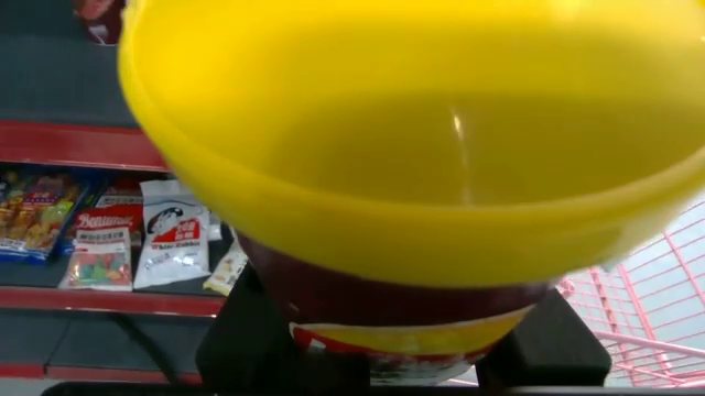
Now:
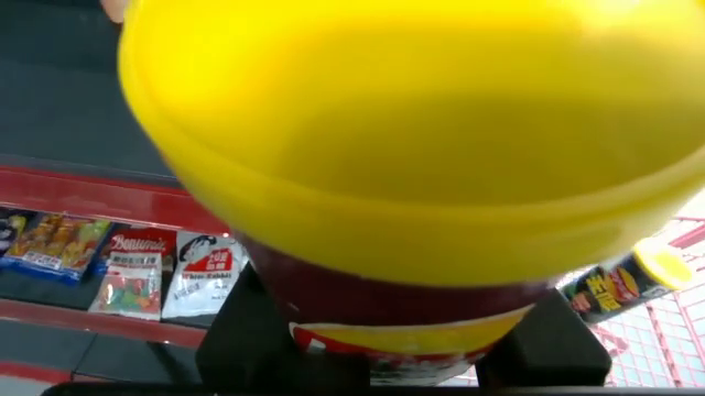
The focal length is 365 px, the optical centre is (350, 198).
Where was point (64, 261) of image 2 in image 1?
[28, 243]
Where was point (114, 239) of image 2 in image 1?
[78, 218]
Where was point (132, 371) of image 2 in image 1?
[107, 357]
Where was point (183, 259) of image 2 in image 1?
[151, 231]
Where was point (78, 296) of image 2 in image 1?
[46, 274]
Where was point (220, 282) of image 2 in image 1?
[190, 249]
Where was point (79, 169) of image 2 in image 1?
[45, 116]
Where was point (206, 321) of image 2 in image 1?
[180, 288]
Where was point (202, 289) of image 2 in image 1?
[172, 258]
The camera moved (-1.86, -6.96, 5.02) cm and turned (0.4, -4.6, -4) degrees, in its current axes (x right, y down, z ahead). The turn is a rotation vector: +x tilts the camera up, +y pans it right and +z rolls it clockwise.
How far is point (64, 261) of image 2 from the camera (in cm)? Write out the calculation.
Match in image 1: (28, 243)
Lens distortion: small
Without the rotation = (28, 243) rotated by (-0.4, 4.6, 4) degrees = (74, 222)
Shift in y = 222 - 261 = -39 px
Pixels from centre = 222 - 198 = 24 px
Depth = (focal length * move down - pixels from centre * move ahead) / shift = (365 * (-6.96) - 24 * 5.02) / (-39) = (-2540.4 - 120.48) / (-39) = -2660.88 / (-39) = 68.2 cm
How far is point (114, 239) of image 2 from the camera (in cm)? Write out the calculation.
Match in image 1: (78, 218)
Lens distortion: small
Without the rotation = (78, 218) rotated by (-0.4, 4.6, 4) degrees = (120, 202)
Shift in y = 202 - 239 = -37 px
Pixels from centre = 202 - 198 = 4 px
Depth = (focal length * move down - pixels from centre * move ahead) / shift = (365 * (-6.96) - 4 * 5.02) / (-37) = (-2540.4 - 20.08) / (-37) = -2560.48 / (-37) = 69.2 cm
